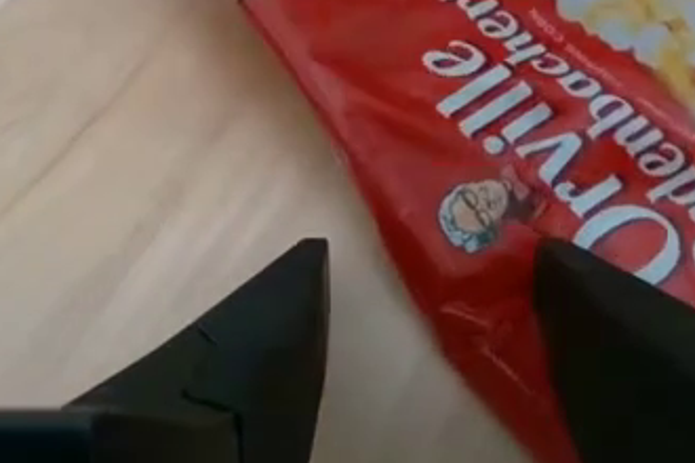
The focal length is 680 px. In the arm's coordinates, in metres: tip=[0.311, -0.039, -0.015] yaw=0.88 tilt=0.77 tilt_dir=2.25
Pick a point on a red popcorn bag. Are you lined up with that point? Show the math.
Red popcorn bag: at (586, 66)
Where the gripper would land if lowered vertically: (433, 279)
Offset right in the image ≈ 0.026 m
Offset up in the image ≈ 0.034 m
Image right, in the arm's axes = (cos(yaw), sin(yaw)) = (cos(0.88), sin(0.88)) = (0.637, 0.771)
Image up, in the arm's axes = (-sin(yaw), cos(yaw)) = (-0.771, 0.637)
Move = offset right × image right + offset up × image up = 0.026 × (0.637, 0.771) + 0.034 × (-0.771, 0.637) = (-0.010, 0.042) m
Goal = tip + move = (0.311, -0.039) + (-0.010, 0.042) = (0.301, 0.003) m
Distance to move = √((-0.010)² + 0.042²) = 0.043 m
Lined up (within 0.02 m)? 0.043 ≥ 0.02, so no
